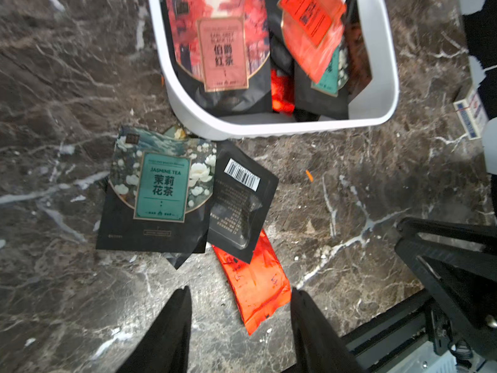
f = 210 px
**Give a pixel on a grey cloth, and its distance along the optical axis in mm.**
Can't see any grey cloth

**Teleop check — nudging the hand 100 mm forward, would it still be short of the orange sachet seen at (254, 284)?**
No

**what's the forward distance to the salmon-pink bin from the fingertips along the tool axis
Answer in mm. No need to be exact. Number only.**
Not in the image

